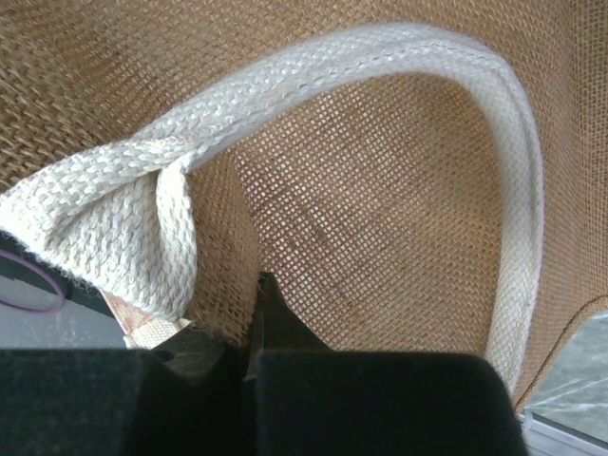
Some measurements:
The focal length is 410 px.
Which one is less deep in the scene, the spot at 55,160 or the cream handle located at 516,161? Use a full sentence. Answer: Between the spot at 55,160 and the cream handle located at 516,161, the one more in the foreground is the spot at 55,160.
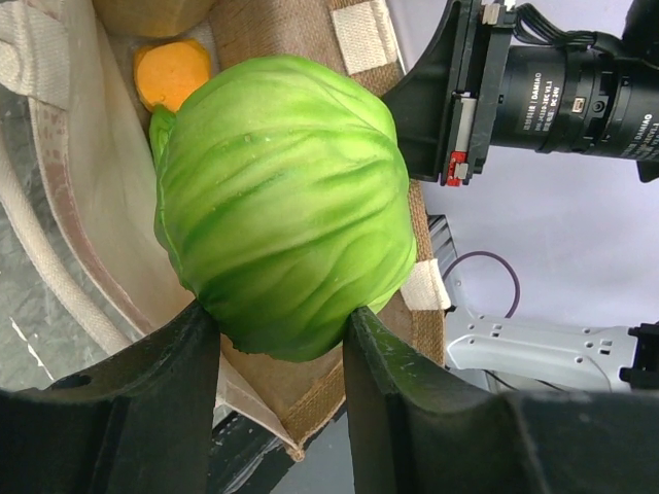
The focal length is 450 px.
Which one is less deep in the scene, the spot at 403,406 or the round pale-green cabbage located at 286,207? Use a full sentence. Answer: Between the spot at 403,406 and the round pale-green cabbage located at 286,207, the one more in the foreground is the spot at 403,406.
